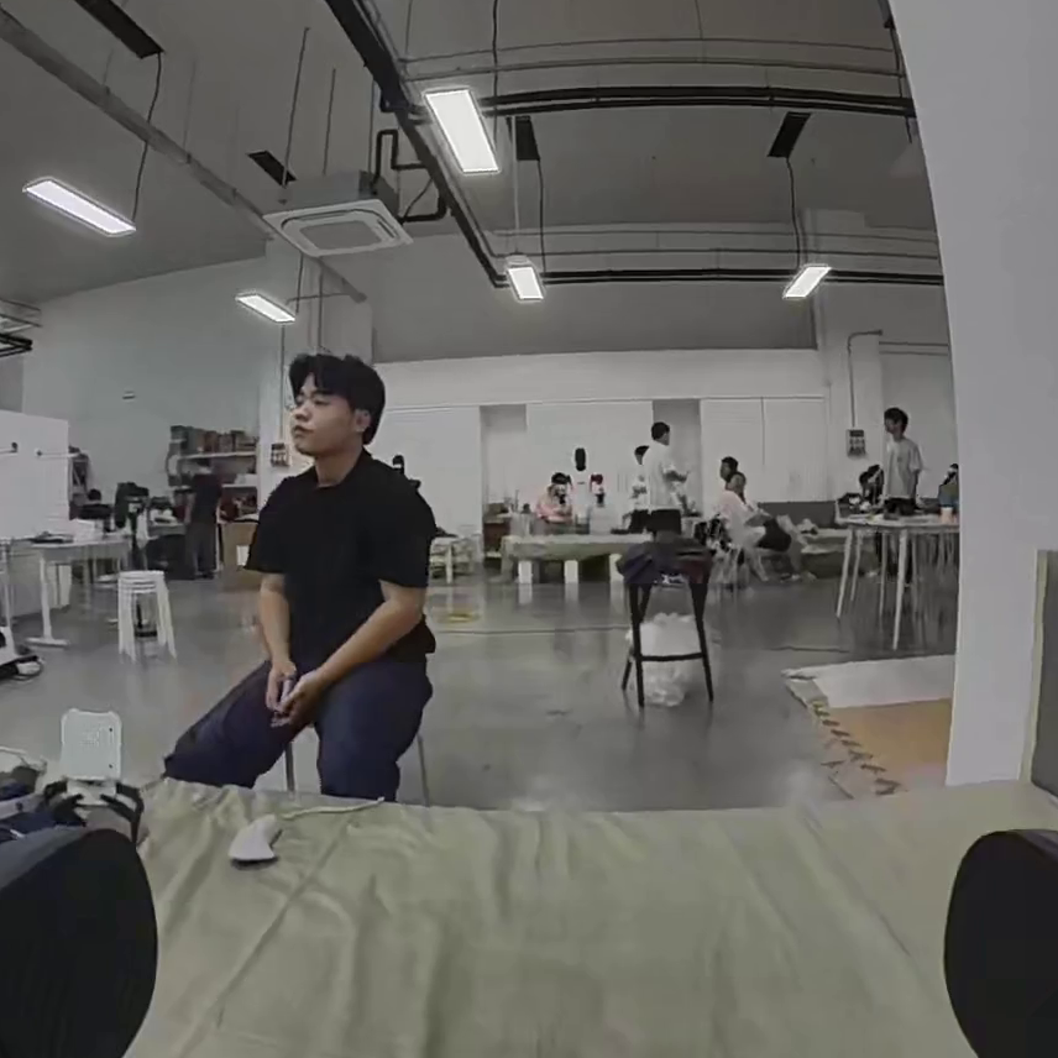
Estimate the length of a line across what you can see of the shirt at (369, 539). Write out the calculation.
True size: about 37.5 cm
Endpoints: (286, 580), (429, 511)
Size in pixels = sqrt((429 - 286)^2 + (580 - 511)^2) = 159 px
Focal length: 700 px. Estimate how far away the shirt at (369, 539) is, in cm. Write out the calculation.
Depth = focal length * true size / size in pixels = 700 * 37.5 / 159 = 165.1 cm
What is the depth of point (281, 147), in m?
7.11
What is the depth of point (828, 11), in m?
5.02
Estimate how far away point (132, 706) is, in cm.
296.7
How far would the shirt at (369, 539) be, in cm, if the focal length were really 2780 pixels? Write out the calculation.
Depth = focal length * true size / size in pixels = 2780 * 37.5 / 159 = 655.7 cm
